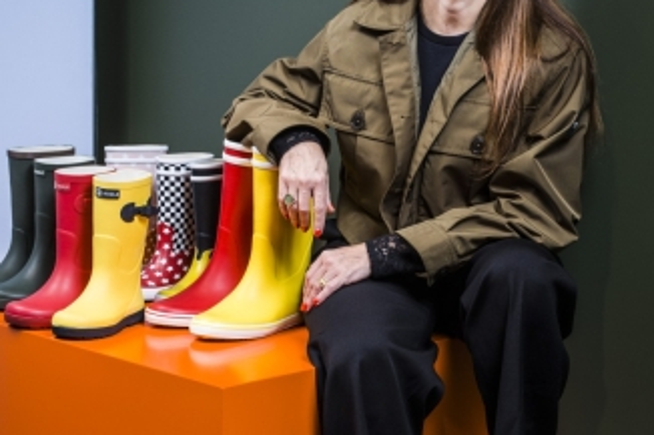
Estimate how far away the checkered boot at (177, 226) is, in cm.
259.6
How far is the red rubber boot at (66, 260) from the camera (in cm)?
245.5
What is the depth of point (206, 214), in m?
2.535
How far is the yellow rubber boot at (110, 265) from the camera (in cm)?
239.8
